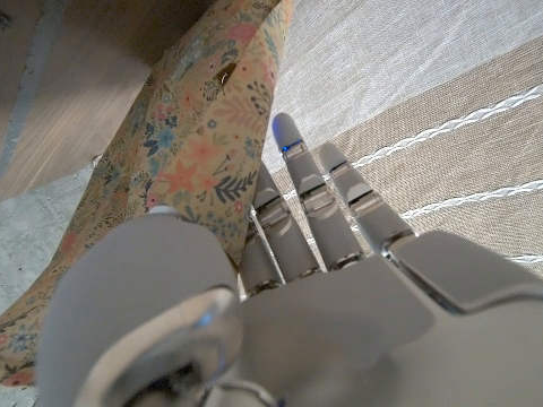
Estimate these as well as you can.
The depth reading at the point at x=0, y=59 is 233 millimetres.
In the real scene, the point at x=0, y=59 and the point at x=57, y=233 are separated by 603 millimetres, point to point.
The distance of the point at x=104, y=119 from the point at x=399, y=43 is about 534 millimetres.
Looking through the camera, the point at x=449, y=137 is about 348 millimetres away.
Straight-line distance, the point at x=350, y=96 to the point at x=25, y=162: 593 millimetres.
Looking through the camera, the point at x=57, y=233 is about 691 millimetres away.
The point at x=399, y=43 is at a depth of 333 millimetres.
